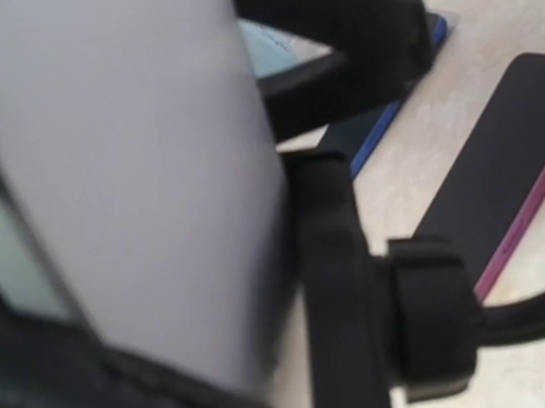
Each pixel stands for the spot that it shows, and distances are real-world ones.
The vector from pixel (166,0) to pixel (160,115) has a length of 16 mm.
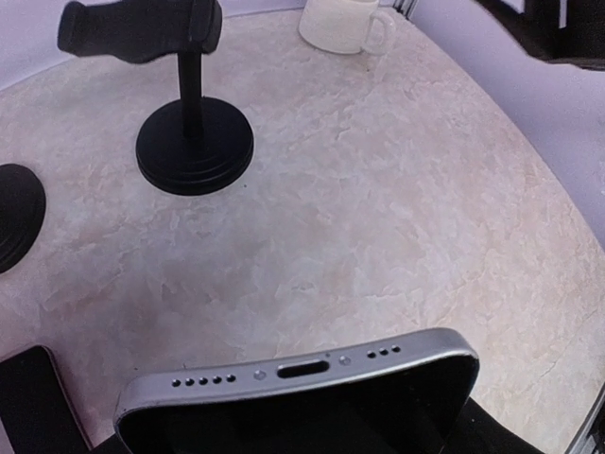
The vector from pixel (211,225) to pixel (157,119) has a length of 121 mm.
